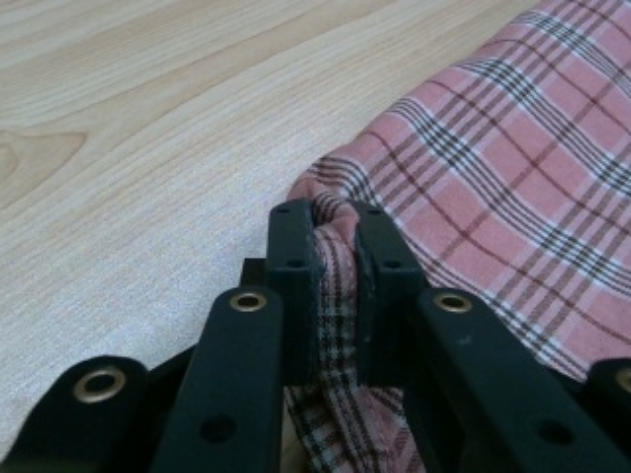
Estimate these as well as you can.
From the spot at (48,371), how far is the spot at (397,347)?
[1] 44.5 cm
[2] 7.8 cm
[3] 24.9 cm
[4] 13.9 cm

2

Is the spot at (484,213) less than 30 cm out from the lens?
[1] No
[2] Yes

2

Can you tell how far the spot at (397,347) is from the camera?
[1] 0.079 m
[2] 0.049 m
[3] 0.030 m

1

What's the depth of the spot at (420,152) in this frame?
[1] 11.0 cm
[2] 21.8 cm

1

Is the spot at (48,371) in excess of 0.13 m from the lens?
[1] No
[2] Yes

1

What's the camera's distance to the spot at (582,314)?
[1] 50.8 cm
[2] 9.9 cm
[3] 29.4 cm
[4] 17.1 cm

2

